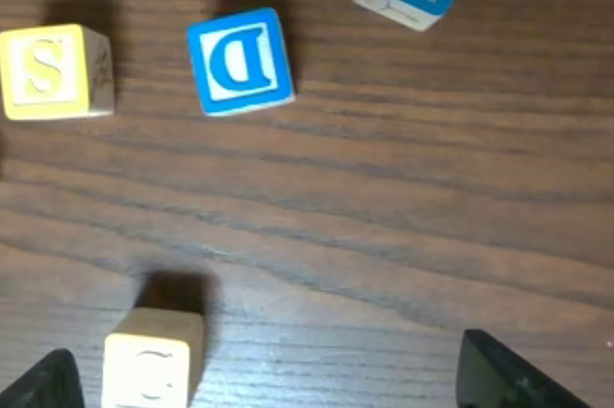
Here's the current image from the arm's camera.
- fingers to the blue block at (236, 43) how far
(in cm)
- approx. 12.9 centimeters
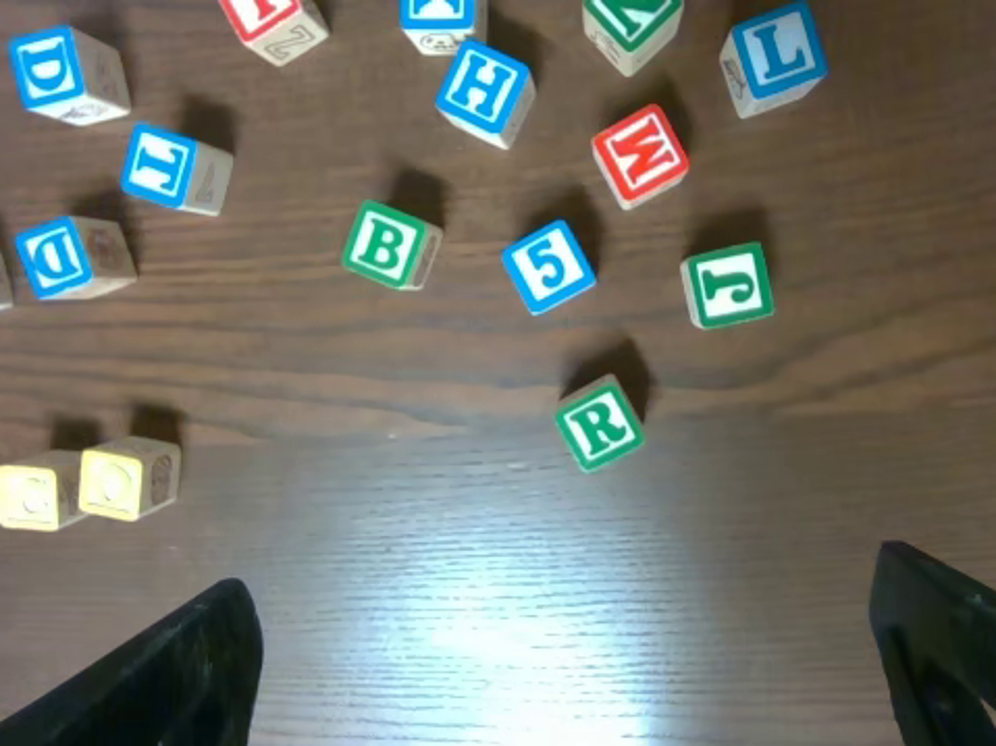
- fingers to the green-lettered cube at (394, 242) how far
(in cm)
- approx. 21.8 centimeters
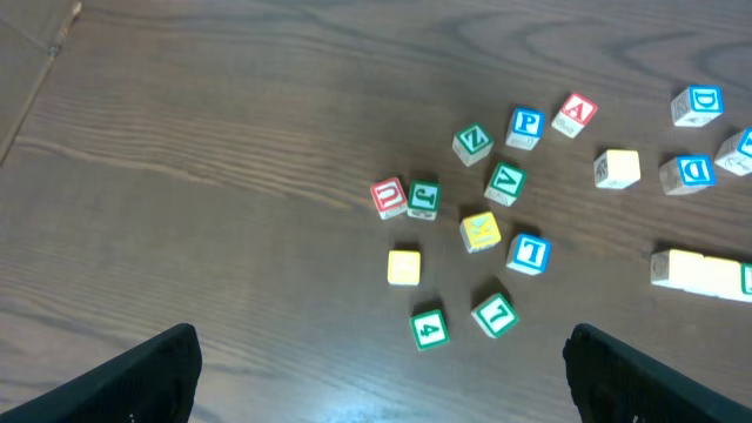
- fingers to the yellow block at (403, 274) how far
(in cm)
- approx. 27.7 centimeters
